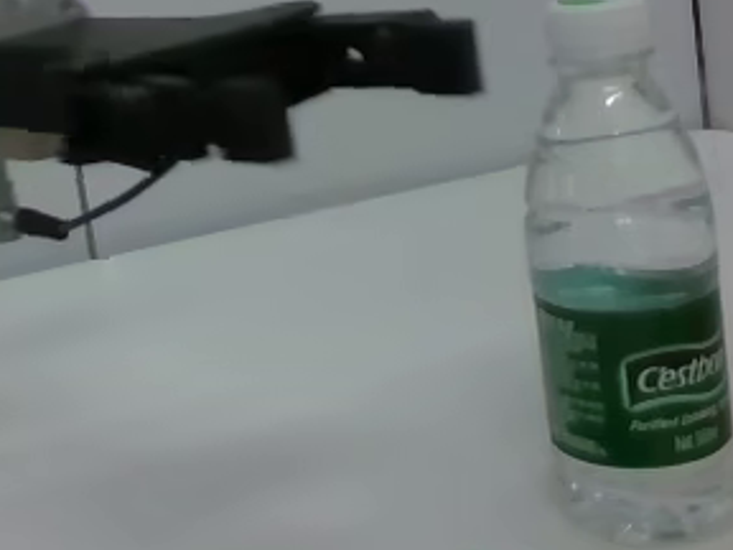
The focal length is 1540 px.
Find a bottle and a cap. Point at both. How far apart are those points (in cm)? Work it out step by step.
Bottle: at (617, 199), depth ≈ 48.3 cm
Cap: at (594, 26), depth ≈ 47.5 cm
Offset across the image ≈ 5.4 cm
Depth offset = 48.3 − 47.5 = 0.8 cm
Straight-line distance = √(offset across the image² + depth offset²) = √(5.4² + 0.8²) = 5.5 cm
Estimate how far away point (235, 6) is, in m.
0.914
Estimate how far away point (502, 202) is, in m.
0.892
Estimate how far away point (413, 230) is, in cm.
86.4
